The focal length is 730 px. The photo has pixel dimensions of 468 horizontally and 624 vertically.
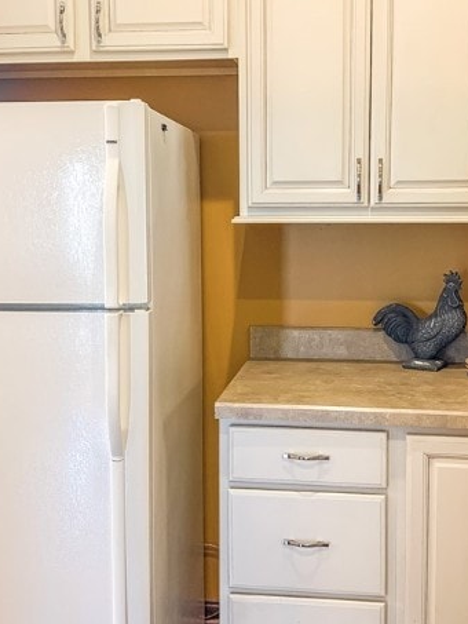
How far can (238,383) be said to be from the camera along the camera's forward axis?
2.14m

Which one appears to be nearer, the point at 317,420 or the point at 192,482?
the point at 317,420

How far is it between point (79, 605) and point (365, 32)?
1.69 meters

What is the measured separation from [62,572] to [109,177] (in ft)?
3.22

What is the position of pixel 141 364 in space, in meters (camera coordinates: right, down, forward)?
(-0.23, 0.13, 1.82)

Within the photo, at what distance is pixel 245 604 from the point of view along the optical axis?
2.02 meters

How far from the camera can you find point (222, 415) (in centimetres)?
194

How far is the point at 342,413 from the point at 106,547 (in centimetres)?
67

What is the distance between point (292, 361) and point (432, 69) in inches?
39.9

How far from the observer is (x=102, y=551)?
1.86 metres

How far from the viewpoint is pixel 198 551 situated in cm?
248

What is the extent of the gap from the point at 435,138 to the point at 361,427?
2.71 feet

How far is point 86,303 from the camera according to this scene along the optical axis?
1.78 meters

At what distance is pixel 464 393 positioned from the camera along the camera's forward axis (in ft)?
6.56

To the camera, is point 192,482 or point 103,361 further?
point 192,482

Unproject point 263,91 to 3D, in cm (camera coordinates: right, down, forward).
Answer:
(9, -63, 208)

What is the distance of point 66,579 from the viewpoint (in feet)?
6.16

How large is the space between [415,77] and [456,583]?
4.46 feet

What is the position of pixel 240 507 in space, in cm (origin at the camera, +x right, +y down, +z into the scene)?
(2, 52, 199)

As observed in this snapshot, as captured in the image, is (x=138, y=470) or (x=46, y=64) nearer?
(x=138, y=470)

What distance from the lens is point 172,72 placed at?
239 centimetres
